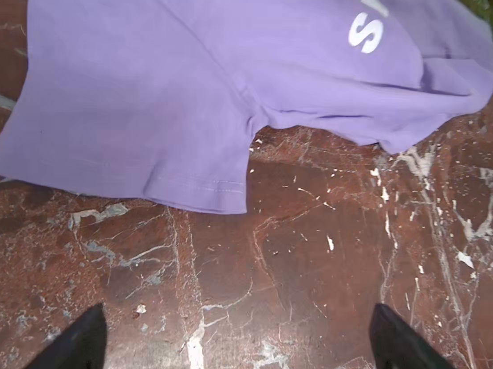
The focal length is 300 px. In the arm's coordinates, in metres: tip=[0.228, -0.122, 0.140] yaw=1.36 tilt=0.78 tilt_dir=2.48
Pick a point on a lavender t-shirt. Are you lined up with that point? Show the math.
Lavender t-shirt: at (205, 28)
Going straight down, the gripper lands at: (161, 269)
Gap right in the picture ≈ 0.019 m
Gap up in the picture ≈ 0.165 m
Picture right, in the arm's axes = (cos(yaw), sin(yaw)) = (cos(1.36), sin(1.36)) = (0.209, 0.978)
Picture up, in the arm's axes = (-sin(yaw), cos(yaw)) = (-0.978, 0.209)
Move = gap right × picture right + gap up × picture up = 0.019 × (0.209, 0.978) + 0.165 × (-0.978, 0.209) = (-0.157, 0.053) m
New position = tip + move = (0.228, -0.122) + (-0.157, 0.053) = (0.071, -0.069) m
Length of the move = √((-0.157)² + 0.053²) = 0.166 m
Lined up (within 0.02 m)? 0.166 ≥ 0.02, so no
